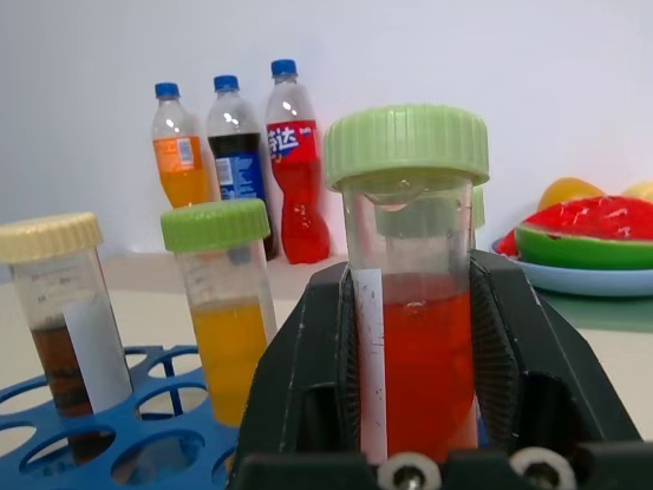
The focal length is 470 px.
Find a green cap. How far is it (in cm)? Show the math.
Position in the image: (223, 223)
Edge pixels: (163, 232), (267, 219)
Span in the image = √((267 - 163)² + (232 - 219)²) = 105 px
True span ≈ 3.3 cm
Depth = focal length × true span / span in the image = 470 × 3.3 / 105 = 14.8 cm
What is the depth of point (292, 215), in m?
0.617
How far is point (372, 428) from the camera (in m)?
0.094
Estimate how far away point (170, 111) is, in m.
0.653
